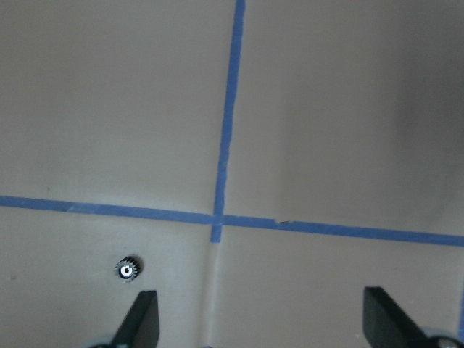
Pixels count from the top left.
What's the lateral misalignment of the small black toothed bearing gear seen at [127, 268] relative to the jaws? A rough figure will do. 11 cm left.
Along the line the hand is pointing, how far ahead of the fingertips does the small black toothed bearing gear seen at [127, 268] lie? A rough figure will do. 16 cm.
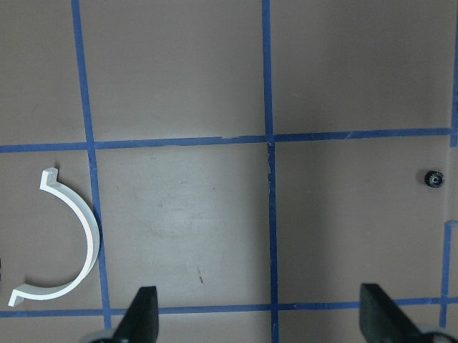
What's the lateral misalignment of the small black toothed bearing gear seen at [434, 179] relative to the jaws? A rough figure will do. 26 cm right.
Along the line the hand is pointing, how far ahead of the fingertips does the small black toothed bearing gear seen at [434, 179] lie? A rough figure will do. 29 cm.
